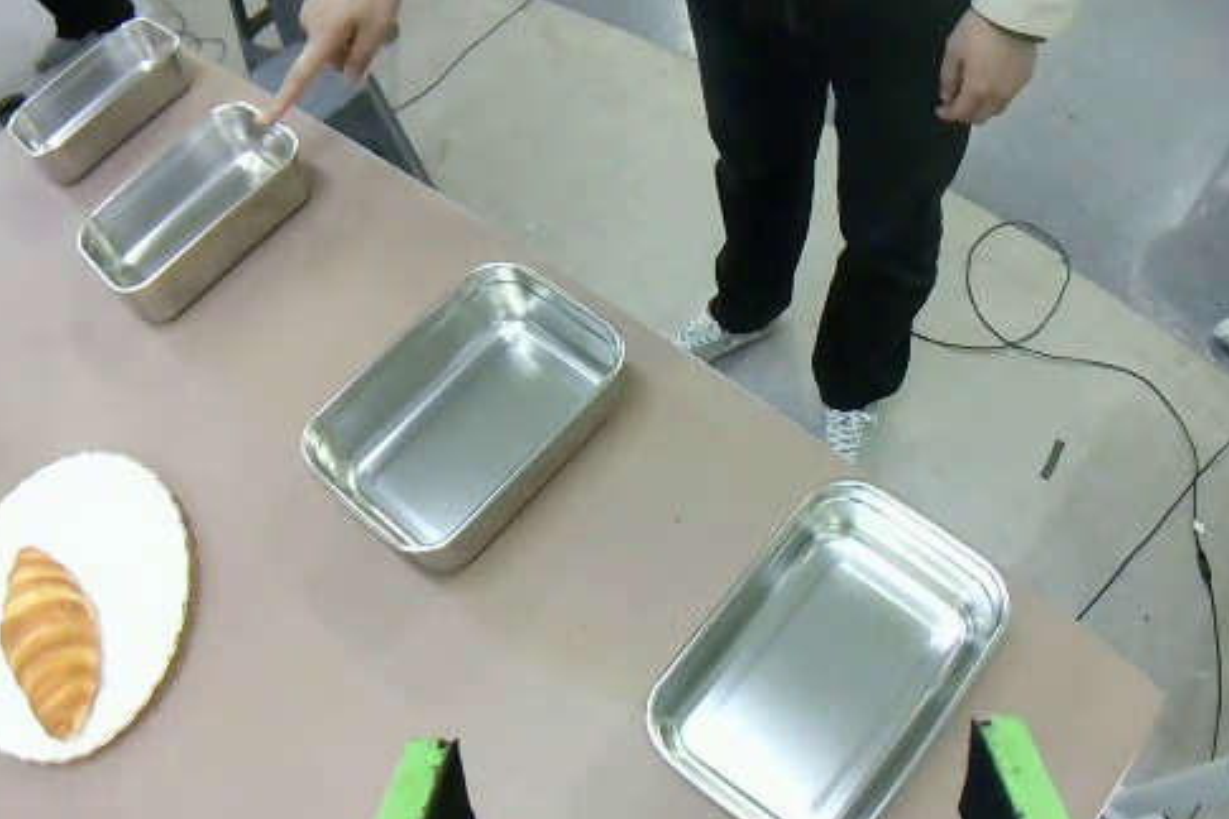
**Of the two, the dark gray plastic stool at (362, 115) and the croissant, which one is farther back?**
The dark gray plastic stool.

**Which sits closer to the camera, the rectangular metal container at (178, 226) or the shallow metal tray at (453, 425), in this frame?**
The shallow metal tray.

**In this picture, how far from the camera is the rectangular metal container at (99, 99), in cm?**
76.7 centimetres.

